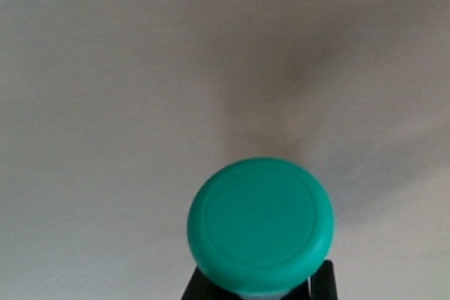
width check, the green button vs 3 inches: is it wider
No.
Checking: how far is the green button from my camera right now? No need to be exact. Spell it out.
Five inches.
